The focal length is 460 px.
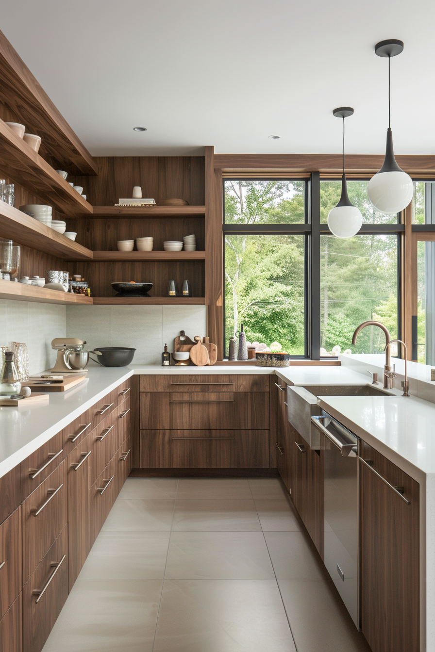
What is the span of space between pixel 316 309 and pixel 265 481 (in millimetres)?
1589

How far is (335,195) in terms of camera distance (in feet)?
14.1

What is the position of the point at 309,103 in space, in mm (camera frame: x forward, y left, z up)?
(3072, -608, 1481)

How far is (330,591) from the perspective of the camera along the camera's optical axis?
2172 mm

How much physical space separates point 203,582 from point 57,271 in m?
2.17

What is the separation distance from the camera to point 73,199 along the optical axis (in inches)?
135

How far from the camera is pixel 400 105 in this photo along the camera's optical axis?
309cm

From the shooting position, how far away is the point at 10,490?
139 cm

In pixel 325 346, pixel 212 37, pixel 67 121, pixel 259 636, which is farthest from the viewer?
pixel 325 346

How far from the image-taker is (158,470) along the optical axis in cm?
376

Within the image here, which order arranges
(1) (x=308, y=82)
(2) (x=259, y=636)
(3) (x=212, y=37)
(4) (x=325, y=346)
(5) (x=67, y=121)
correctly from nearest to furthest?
(2) (x=259, y=636) < (3) (x=212, y=37) < (1) (x=308, y=82) < (5) (x=67, y=121) < (4) (x=325, y=346)

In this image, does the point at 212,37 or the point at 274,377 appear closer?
the point at 212,37

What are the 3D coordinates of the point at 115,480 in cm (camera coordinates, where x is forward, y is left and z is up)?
(305, 67, -102)

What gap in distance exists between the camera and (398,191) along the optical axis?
90.5 inches

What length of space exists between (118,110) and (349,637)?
328 cm

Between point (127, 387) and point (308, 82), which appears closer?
point (308, 82)

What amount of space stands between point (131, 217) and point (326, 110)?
187 centimetres

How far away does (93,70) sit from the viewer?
267cm

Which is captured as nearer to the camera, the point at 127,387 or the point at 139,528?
the point at 139,528

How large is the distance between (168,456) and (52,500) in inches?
77.6

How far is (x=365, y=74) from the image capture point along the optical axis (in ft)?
8.81

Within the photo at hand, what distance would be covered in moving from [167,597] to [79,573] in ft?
1.62

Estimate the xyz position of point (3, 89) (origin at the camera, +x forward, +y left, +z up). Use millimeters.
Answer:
(2566, 1189, 1315)
